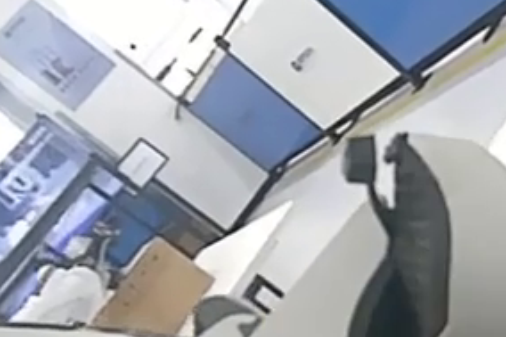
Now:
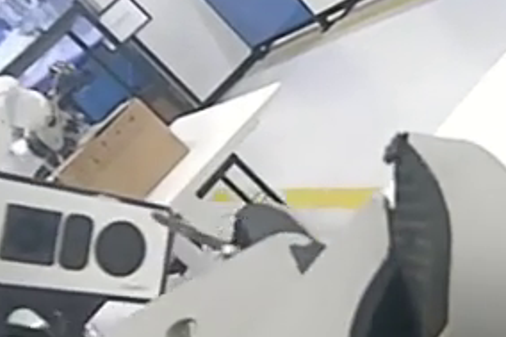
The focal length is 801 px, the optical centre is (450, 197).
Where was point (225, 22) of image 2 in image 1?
[239, 151]
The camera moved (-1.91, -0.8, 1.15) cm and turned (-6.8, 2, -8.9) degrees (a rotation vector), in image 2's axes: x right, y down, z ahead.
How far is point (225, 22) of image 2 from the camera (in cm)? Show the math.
In image 1: (239, 151)
Lens distortion: small
Corrected for the turn = (239, 151) rotated by (6.8, -2, 8.9) degrees = (223, 19)
Parallax in y = 19 - 22 = -3 px, too small to triangulate
Depth by eye: about 468.2 cm
